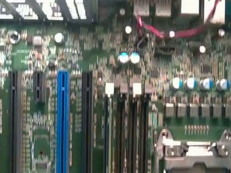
What's the z-distance of the motherboard near (35, 152) from the camera? No need to be exact. Write numbers in words.

Twenty centimetres

How far is the surface at (19, 137) from where the picture was taken? No need to be exact. Write numbers in words.

Twenty centimetres

Camera distance of the surface at (92, 131)? No need to be exact. Write numbers in words.

Twenty centimetres

Report the depth value at the surface at (97, 138). No need to be exact. Write numbers in words.

Twenty-one centimetres

How far does the surface at (175, 40) lie from the point of view of this shot? No need to be exact. Write numbers in words.

Twenty-one centimetres

What distance separates the surface at (57, 122) from the camera? No need to be exact. Write numbers in words.

Twenty centimetres

Let me know the depth of the surface at (97, 5). No need to be exact. Write numbers in words.

Eighteen centimetres

Find the real distance, not the image one, between the surface at (92, 131) and the motherboard near (35, 152). No need to be exact. Write numbers in words.

Five centimetres

